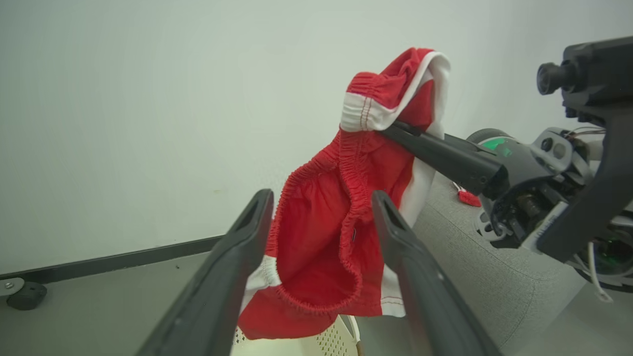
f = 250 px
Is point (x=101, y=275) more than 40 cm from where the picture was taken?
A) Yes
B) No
A

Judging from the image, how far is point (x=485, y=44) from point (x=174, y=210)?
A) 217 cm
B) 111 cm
B

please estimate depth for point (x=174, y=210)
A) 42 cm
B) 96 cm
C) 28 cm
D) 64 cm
D

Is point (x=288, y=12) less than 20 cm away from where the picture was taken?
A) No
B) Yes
A

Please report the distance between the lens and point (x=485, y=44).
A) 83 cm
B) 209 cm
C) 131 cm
A

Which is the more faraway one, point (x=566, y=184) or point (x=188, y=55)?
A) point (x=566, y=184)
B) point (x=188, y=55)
B

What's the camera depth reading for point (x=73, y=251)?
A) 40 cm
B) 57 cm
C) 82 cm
B

